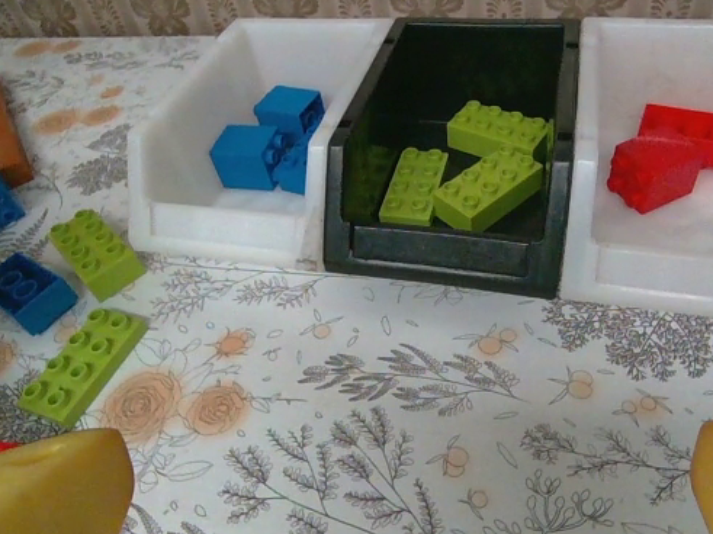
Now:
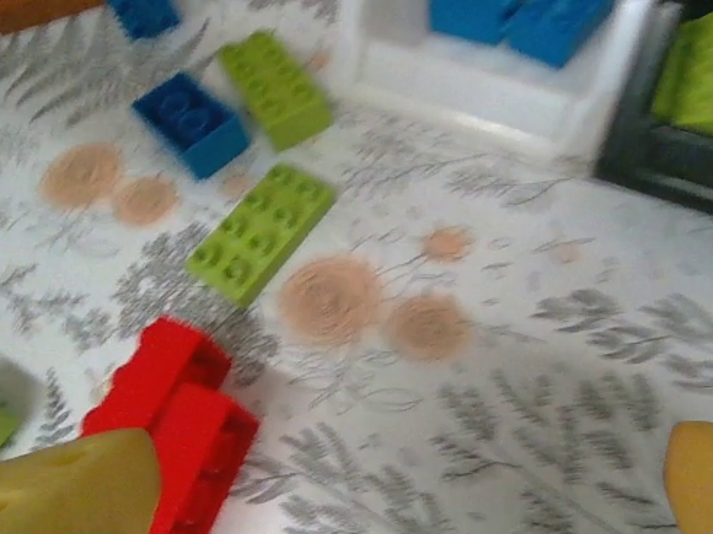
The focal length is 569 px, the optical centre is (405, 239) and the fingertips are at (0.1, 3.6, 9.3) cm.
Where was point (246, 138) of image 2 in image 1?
[75, 295]
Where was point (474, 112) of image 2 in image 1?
[233, 241]
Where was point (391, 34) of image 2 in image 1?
[179, 195]
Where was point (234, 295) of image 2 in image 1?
[59, 418]
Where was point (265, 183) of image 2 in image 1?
[85, 326]
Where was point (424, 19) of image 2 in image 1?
[215, 180]
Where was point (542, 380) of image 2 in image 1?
[304, 428]
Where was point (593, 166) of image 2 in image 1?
[320, 263]
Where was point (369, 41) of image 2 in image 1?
[155, 204]
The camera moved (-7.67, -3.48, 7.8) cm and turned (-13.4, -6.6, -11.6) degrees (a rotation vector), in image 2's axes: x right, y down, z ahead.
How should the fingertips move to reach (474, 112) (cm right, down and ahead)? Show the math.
Same point in image 1: (233, 241)
Lens distortion: small
Without the rotation = (233, 241) rotated by (13.4, 6.6, 11.6) degrees = (314, 79)
Shift in x = 314 - 474 = -160 px
Pixels from centre = 314 - 405 = -91 px
Depth = (focal length * move right - pixels from centre * move ahead) / shift = (569 * (-7.67) - (-91) * 7.8) / (-160) = (-4364.23 - (-709.8)) / (-160) = -3654.43 / (-160) = 22.8 cm
Right of the camera = (x - centre x) * depth / focal length = (474 - 405) * 22.8 / 569 = 2.8 cm
Down from the camera = (y - centre y) * depth / focal length = (112 - 239) * 22.8 / 569 = -5.1 cm
From the fingertips = (right, down, depth) - fingertips = (2.8, -5.1, 22.8) - (0.1, 3.6, 9.3) = (2.7, -8.7, 13.5) cm
Between the fingers? no
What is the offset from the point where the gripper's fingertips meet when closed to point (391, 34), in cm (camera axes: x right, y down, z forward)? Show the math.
Same point in image 1: (179, 195)
Lens distortion: small
Without the rotation = (179, 195) rotated by (13.4, 6.6, 11.6) degrees = (269, 21)
Shift in x = 269 - 391 = -122 px
Pixels from centre = 269 - 405 = -136 px
Depth = (focal length * move right - pixels from centre * move ahead) / shift = (569 * (-7.67) - (-136) * 7.8) / (-122) = (-4364.23 - (-1060.8)) / (-122) = -3303.43 / (-122) = 27.1 cm
Right of the camera = (x - centre x) * depth / focal length = (391 - 405) * 27.1 / 569 = -0.7 cm
Down from the camera = (y - centre y) * depth / focal length = (34 - 239) * 27.1 / 569 = -9.8 cm
From the fingertips = (right, down, depth) - fingertips = (-0.7, -9.8, 27.1) - (0.1, 3.6, 9.3) = (-0.8, -13.4, 17.8) cm
Between the fingers? no
